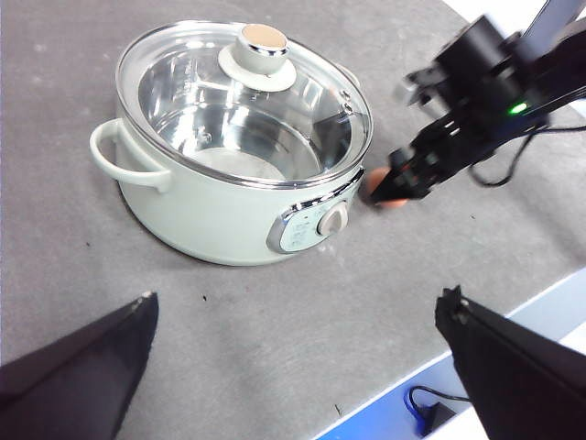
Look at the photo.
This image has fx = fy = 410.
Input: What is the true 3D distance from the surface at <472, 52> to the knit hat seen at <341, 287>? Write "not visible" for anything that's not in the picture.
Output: not visible
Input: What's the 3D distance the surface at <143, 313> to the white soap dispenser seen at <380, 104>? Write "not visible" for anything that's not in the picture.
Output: not visible
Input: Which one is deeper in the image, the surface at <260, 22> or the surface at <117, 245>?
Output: The surface at <260, 22>
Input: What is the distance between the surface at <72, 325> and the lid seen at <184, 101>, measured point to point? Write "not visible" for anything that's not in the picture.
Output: 9.7in
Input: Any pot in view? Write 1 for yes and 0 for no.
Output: 1
